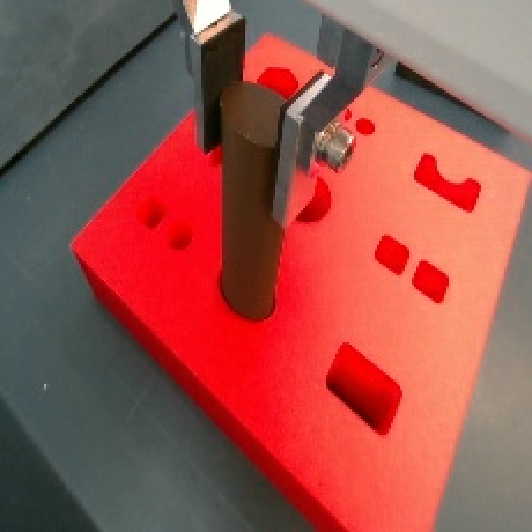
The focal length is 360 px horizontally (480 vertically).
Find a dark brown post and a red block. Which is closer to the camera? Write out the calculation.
Dark brown post: pixel (248, 195), depth ≈ 15.4 cm
Red block: pixel (209, 322), depth ≈ 20.9 cm
Depths: 15.4 < 20.9
Closer to the camera: dark brown post
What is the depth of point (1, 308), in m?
0.272
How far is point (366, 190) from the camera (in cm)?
24.8
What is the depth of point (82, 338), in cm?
25.9
